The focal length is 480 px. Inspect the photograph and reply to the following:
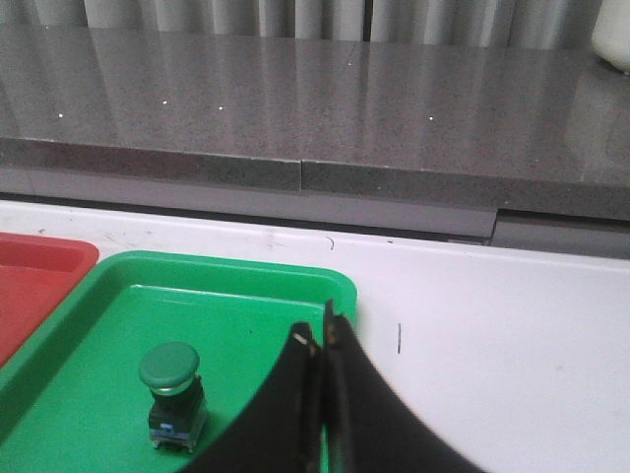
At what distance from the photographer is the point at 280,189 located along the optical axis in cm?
57.1

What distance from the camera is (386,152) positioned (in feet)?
1.870

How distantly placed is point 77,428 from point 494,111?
2.051 ft

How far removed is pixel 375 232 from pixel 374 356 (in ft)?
0.664

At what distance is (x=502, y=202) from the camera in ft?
1.744

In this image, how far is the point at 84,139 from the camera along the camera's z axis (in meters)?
0.591

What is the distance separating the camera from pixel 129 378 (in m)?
0.396

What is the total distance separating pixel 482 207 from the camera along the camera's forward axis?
0.550 meters

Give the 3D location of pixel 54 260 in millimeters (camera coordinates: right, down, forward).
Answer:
(-270, 37, 513)

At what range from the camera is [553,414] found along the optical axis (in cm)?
37.8

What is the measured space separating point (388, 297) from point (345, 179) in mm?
143

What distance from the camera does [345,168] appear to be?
0.544 meters

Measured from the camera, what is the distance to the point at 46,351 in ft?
1.287

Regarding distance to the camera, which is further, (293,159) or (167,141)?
(167,141)

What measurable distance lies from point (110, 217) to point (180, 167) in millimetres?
125

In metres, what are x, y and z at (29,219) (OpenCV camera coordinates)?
(-0.356, -0.007, 0.615)

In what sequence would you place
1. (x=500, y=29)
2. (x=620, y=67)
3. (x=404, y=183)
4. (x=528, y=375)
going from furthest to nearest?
1. (x=500, y=29)
2. (x=620, y=67)
3. (x=404, y=183)
4. (x=528, y=375)

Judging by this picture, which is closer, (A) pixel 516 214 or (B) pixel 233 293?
(B) pixel 233 293

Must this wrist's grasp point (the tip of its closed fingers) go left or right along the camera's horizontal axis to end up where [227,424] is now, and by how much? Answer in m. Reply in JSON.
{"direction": "left", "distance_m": 0.066}

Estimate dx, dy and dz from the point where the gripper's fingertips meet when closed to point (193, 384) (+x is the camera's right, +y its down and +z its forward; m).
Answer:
(-0.082, 0.075, 0.209)

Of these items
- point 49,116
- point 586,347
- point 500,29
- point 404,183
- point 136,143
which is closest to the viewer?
point 586,347

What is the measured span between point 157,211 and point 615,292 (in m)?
0.536

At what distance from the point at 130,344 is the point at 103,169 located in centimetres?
25.9

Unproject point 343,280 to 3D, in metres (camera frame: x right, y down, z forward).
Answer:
(0.030, 0.053, 0.466)

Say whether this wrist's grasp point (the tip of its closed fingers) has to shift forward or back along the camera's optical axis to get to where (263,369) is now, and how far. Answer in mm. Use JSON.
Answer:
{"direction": "forward", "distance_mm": 293}

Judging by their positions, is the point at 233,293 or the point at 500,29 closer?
the point at 233,293

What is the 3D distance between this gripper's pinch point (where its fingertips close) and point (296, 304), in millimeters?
366
